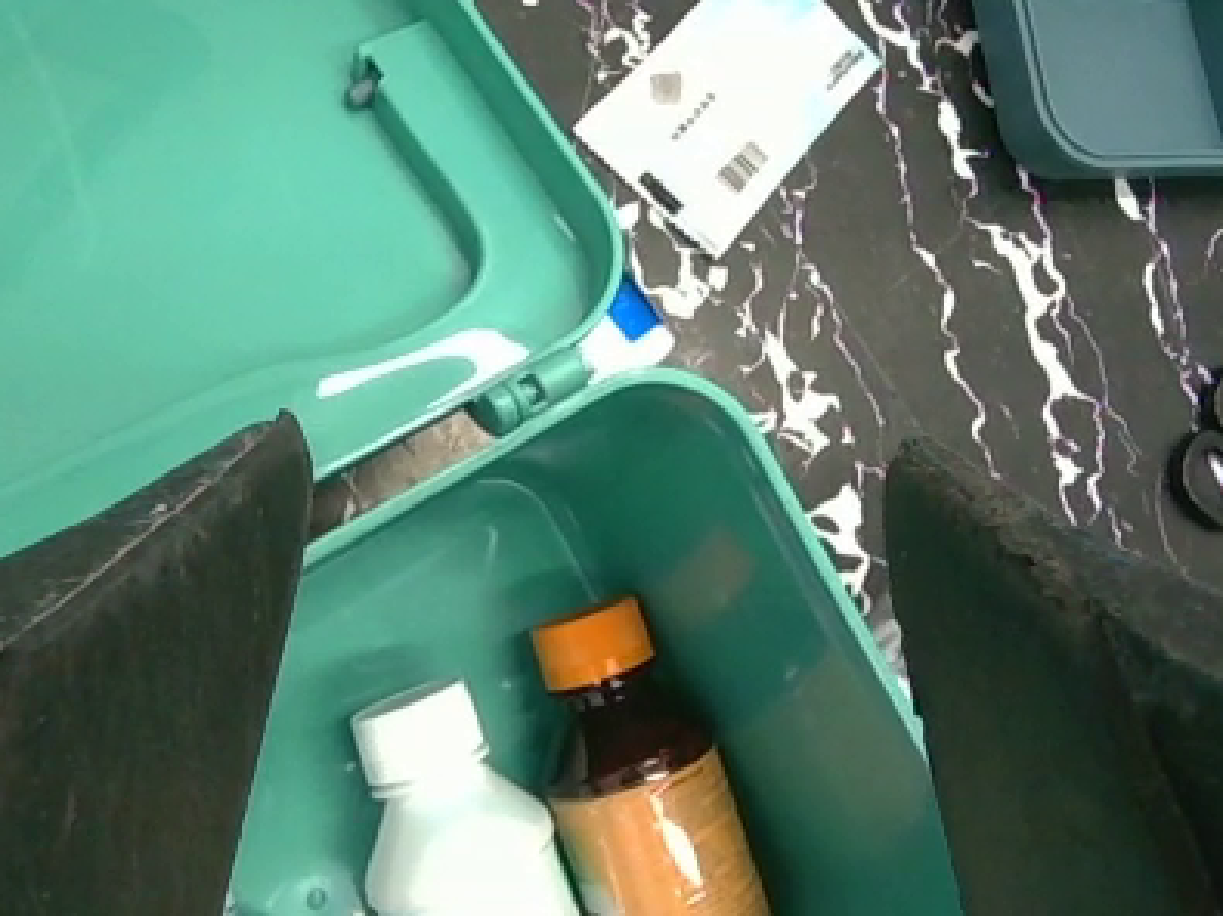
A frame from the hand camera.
From this photo, how wide is the white card @ (732, 100)? Reply in plain English.
I'd estimate 2.3 inches.

Using depth, how far is the orange cap @ (602, 642) from the white card @ (732, 100)? Reply in plain English.
It comes to 7.0 inches.

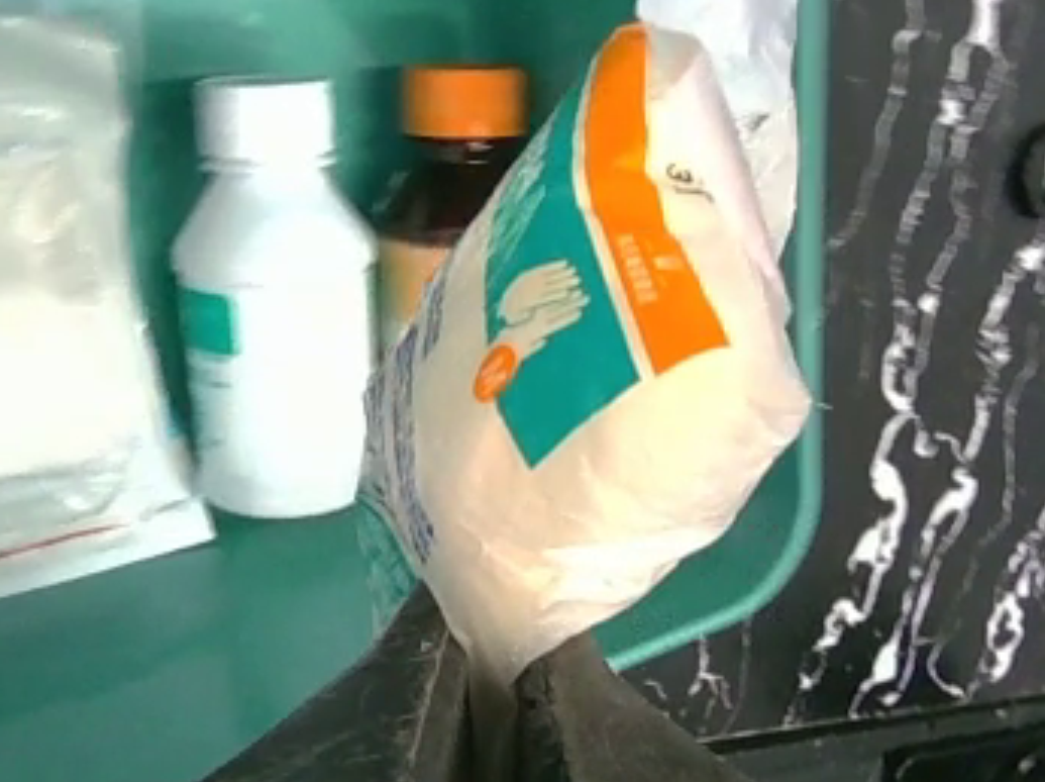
From this photo, how wide is the white bottle @ (271, 253)? Reply in plain English.
I'd estimate 1.7 inches.

